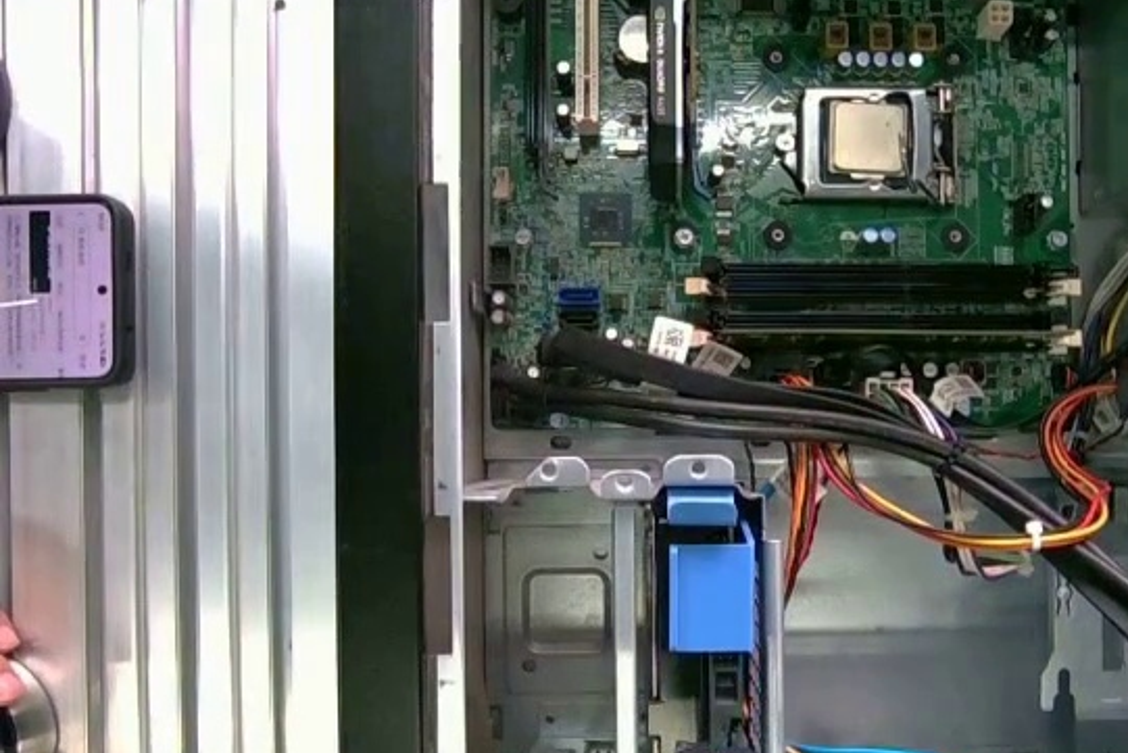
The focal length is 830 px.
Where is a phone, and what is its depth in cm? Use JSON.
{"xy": [63, 288], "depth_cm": 33.6}
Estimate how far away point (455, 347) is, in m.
0.189
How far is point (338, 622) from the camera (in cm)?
18.1
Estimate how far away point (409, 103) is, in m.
0.182
